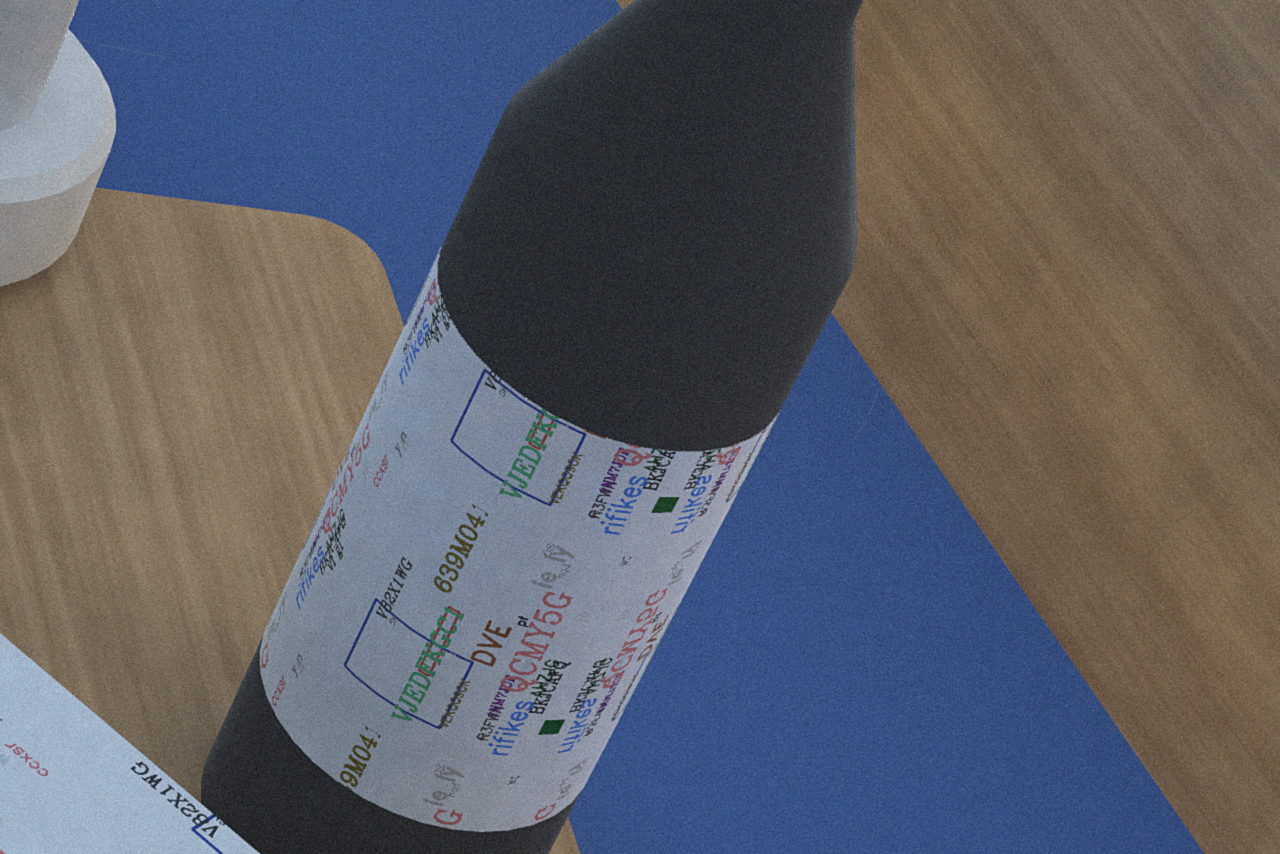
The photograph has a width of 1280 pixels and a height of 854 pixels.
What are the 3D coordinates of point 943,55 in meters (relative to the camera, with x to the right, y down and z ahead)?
(0.085, -0.104, 1.476)

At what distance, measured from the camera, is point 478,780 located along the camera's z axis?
108.9cm

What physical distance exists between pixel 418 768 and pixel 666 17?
0.580 feet

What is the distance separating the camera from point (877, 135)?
4.929 ft

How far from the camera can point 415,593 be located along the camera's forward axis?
1.065 meters

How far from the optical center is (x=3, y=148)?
1223 millimetres

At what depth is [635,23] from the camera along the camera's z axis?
101.3 centimetres

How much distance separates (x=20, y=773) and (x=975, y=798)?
0.946 ft

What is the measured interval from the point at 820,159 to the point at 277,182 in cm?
33.1

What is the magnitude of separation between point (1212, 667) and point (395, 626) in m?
0.382

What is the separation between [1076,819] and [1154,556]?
0.177m

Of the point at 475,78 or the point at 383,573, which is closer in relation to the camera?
the point at 383,573

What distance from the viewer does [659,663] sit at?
123.3 cm

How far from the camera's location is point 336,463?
124.0cm

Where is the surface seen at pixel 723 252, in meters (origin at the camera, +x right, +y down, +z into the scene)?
(0.016, -0.034, 1.009)

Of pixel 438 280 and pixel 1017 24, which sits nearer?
pixel 438 280

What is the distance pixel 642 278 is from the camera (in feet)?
3.310

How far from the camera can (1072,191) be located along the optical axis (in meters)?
1.432

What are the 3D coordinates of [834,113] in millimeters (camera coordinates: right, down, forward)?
(37, -60, 1012)

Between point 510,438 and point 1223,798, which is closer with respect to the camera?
point 510,438

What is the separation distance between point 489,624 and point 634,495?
0.044m
